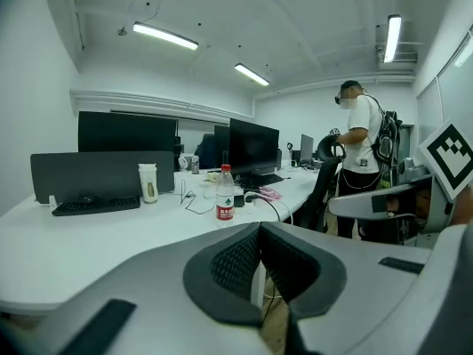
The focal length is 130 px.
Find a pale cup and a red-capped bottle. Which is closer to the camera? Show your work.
Pale cup: pixel (148, 183), depth ≈ 52.7 cm
Red-capped bottle: pixel (225, 194), depth ≈ 43.3 cm
Depths: 43.3 < 52.7
Closer to the camera: red-capped bottle
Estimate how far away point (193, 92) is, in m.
3.068
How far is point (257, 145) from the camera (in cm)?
105.2
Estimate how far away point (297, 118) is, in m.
3.725
